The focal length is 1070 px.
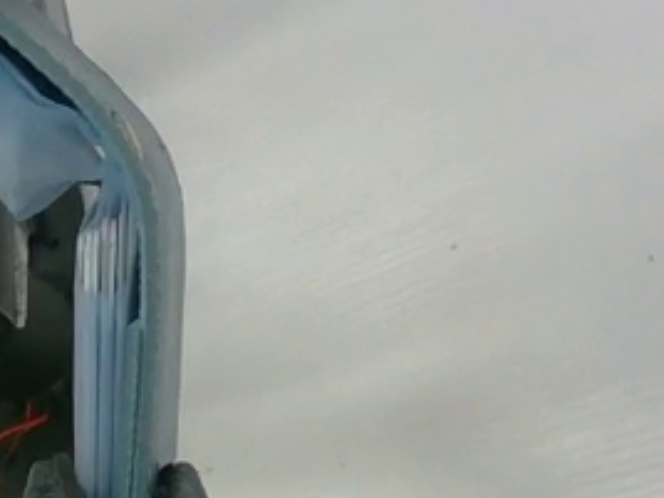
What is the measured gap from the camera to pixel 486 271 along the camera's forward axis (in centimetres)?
45.8

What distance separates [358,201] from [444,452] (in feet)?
0.396

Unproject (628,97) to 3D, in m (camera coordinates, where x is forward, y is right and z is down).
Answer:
(0.469, 0.116, -0.059)

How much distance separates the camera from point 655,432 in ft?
1.352

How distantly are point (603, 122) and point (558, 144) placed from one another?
1.9 cm

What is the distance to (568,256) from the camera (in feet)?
1.475

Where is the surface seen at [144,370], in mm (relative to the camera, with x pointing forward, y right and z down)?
(117, -21, 13)

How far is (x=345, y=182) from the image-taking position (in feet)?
1.625

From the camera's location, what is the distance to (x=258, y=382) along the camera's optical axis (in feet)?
1.541

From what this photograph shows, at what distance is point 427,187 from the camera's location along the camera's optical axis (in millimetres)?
481

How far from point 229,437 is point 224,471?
0.016 meters

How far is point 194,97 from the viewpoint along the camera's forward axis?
1.780 ft

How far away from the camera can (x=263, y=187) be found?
20.00 inches

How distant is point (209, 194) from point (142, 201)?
15.95 inches

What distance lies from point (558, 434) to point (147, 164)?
332 mm

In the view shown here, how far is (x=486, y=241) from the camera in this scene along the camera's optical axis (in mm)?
463

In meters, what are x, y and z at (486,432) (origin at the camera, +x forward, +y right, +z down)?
(0.431, 0.059, 0.072)
